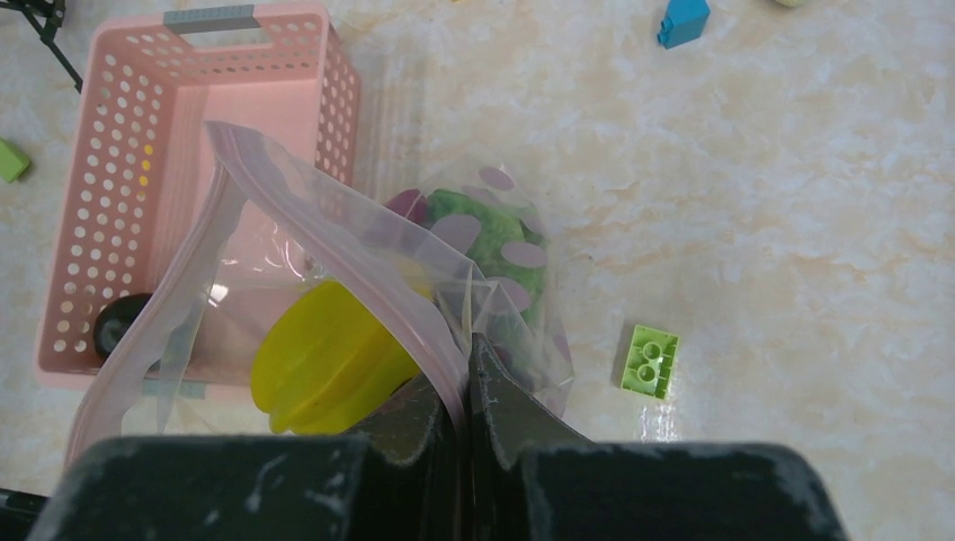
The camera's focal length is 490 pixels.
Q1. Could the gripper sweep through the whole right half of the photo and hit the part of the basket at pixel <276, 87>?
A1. no

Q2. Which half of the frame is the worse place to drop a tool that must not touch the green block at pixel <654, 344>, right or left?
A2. right

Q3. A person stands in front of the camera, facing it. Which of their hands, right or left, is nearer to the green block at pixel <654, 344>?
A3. left

